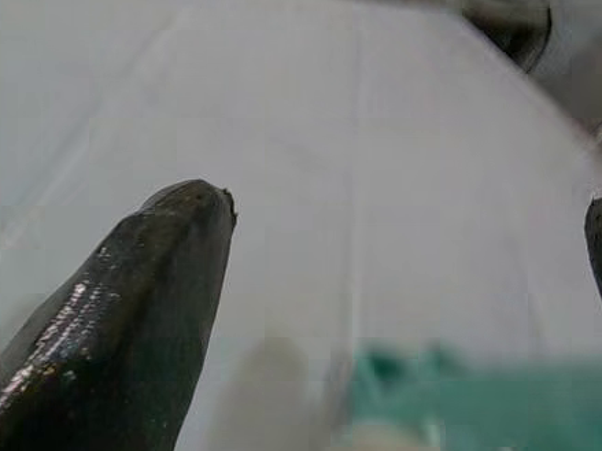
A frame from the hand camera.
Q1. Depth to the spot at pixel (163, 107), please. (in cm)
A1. In this image, the depth of the spot at pixel (163, 107) is roughly 22.7 centimetres.

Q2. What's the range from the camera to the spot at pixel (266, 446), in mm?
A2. Relative to the camera, the spot at pixel (266, 446) sits at a depth of 158 millimetres.

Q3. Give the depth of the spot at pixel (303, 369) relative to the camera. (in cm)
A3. From where the picture was taken, the spot at pixel (303, 369) is about 18.0 centimetres away.

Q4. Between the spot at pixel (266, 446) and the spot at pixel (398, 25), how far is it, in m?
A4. The estimated distance from the spot at pixel (266, 446) to the spot at pixel (398, 25) is 0.374 metres.

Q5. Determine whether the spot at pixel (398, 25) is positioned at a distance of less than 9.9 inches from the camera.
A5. no

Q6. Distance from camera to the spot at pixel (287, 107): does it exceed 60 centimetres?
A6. no

